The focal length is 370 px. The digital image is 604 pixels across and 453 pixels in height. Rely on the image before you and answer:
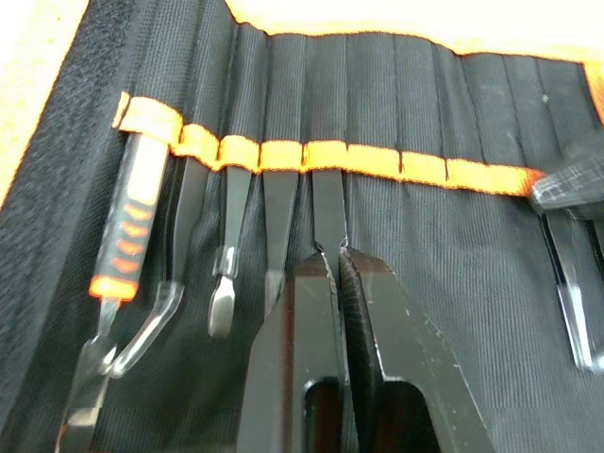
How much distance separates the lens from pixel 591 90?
0.465ft

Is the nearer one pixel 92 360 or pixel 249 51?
pixel 92 360

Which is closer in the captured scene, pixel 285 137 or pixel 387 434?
pixel 387 434

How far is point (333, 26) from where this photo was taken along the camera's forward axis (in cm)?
14.5

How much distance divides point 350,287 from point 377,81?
0.278 feet

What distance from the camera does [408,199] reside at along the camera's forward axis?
0.386 ft

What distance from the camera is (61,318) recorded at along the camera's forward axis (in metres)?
0.084

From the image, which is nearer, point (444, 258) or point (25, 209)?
point (25, 209)

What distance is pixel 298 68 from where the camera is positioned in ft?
0.443

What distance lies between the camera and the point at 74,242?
3.46 inches

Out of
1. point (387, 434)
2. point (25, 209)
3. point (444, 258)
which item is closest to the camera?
point (387, 434)

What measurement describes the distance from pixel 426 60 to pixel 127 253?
12.3cm

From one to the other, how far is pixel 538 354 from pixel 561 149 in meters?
0.073

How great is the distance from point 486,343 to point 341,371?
0.220 feet

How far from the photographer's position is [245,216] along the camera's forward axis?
11.2cm

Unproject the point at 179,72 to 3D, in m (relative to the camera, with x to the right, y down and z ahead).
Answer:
(-0.036, -0.045, 0.109)

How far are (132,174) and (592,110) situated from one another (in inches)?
6.28

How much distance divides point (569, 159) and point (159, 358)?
134 millimetres

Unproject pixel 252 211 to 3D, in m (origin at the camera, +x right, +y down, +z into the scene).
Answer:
(-0.015, -0.004, 0.113)

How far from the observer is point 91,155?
3.55 inches

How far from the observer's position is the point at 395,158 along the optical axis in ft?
0.396

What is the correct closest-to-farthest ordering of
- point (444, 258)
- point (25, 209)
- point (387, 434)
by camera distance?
point (387, 434), point (25, 209), point (444, 258)

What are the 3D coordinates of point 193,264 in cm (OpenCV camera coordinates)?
(-3.0, 1.1, 10.4)
